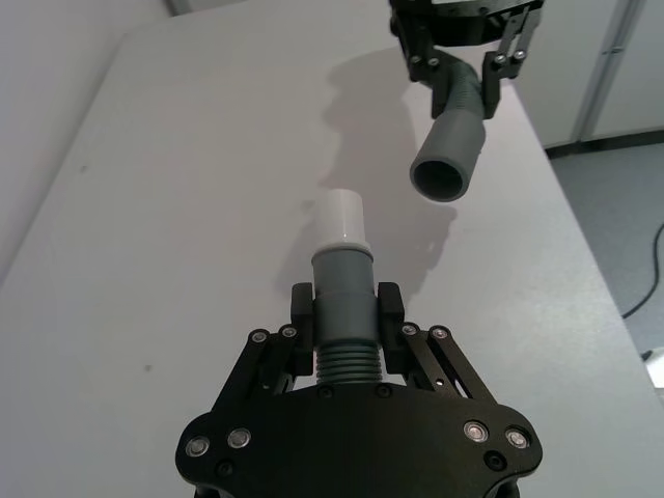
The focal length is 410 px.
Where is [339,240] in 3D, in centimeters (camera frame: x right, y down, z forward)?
(0.3, -0.4, 16.1)

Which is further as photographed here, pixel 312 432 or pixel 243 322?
pixel 243 322

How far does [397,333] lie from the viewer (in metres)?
0.144

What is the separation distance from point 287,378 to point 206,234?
0.780 feet

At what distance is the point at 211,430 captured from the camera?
10.0 cm

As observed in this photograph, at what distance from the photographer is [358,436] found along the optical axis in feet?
0.309

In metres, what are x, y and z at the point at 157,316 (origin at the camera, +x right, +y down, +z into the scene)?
(-0.134, 0.051, 0.315)

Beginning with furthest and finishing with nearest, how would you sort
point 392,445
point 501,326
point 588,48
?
point 588,48 > point 501,326 > point 392,445

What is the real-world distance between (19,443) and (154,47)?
521 mm

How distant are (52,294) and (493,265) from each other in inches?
13.84

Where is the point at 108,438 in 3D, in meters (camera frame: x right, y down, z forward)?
(-0.145, 0.123, 0.263)

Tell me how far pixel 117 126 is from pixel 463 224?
40.9 centimetres

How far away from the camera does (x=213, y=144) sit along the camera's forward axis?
16.26 inches

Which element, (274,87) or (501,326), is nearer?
(501,326)

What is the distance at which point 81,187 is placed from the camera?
0.416 meters

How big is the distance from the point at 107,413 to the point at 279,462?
23.9 cm

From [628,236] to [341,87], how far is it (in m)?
0.985

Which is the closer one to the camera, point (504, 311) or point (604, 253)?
point (504, 311)

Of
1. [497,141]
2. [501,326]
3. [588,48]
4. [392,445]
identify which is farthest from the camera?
[588,48]

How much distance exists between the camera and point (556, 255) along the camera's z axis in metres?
0.269

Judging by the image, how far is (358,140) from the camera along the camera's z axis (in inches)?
14.75

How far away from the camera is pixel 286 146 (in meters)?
0.387

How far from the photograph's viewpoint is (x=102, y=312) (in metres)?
0.325
